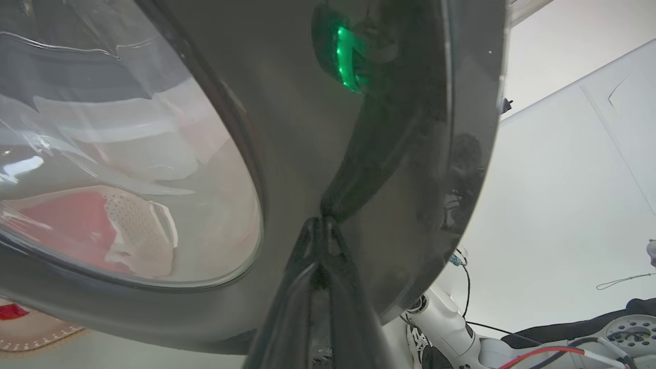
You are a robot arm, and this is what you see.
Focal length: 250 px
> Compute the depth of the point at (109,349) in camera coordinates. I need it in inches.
That's 16.6 inches.
